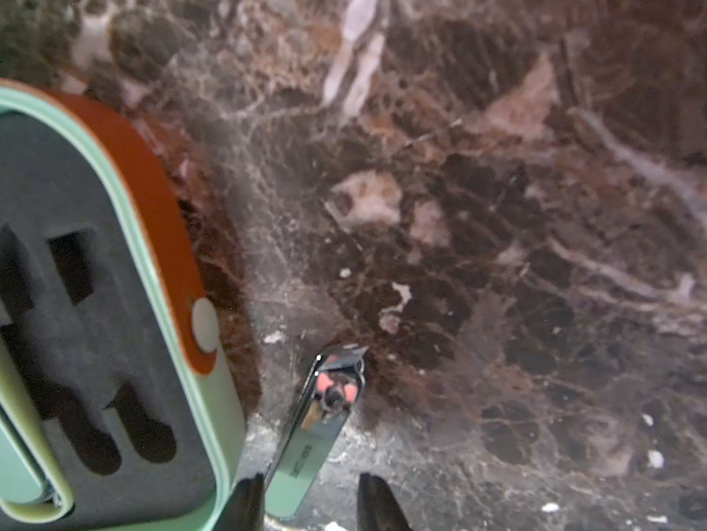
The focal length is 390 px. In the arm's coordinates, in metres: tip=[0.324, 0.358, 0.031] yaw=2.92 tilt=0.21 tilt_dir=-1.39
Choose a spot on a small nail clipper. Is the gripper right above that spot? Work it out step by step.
Small nail clipper: pixel (315, 431)
Spot straight below the gripper: (312, 470)
Gap right in the image ≈ 0.001 m
Gap up in the image ≈ 0.013 m
Image right, in the arm's axes = (cos(yaw), sin(yaw)) = (cos(2.92), sin(2.92)) = (-0.976, 0.220)
Image up, in the arm's axes = (-sin(yaw), cos(yaw)) = (-0.220, -0.976)
Move = gap right × image right + gap up × image up = 0.001 × (-0.976, 0.220) + 0.013 × (-0.220, -0.976) = (-0.004, -0.012) m
New position = tip + move = (0.324, 0.358) + (-0.004, -0.012) = (0.320, 0.346) m
Length of the move = √((-0.004)² + (-0.012)²) = 0.013 m
Lined up (within 0.02 m)? 0.013 < 0.02, so yes
